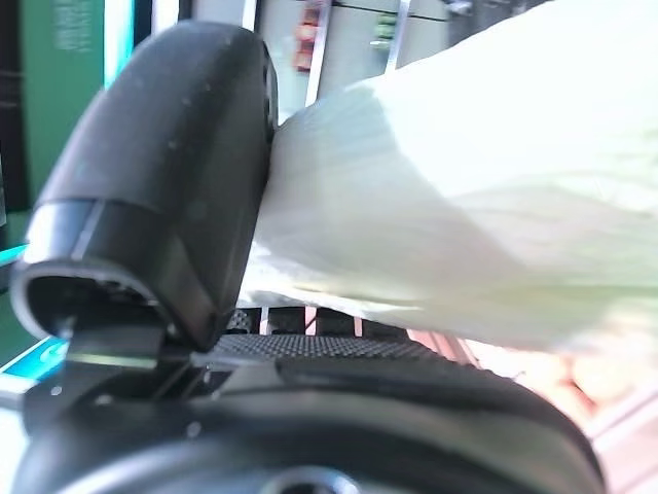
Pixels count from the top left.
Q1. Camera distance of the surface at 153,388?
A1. The camera is 51 millimetres from the surface at 153,388.

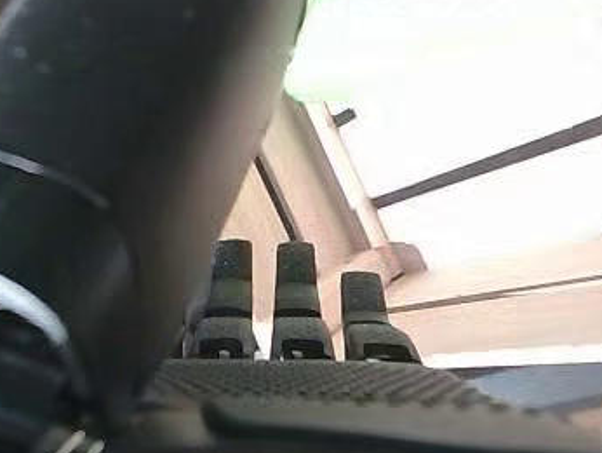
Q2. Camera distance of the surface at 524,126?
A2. The camera is 325 millimetres from the surface at 524,126.

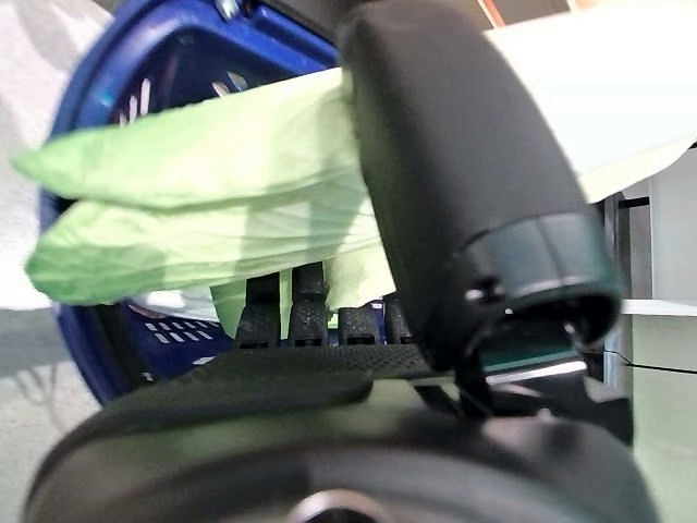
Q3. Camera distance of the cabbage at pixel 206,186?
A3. The camera is 107 millimetres from the cabbage at pixel 206,186.

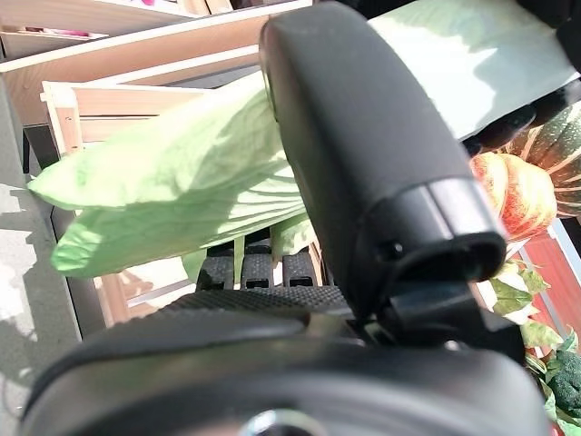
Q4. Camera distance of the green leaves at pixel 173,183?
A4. The camera is 109 millimetres from the green leaves at pixel 173,183.

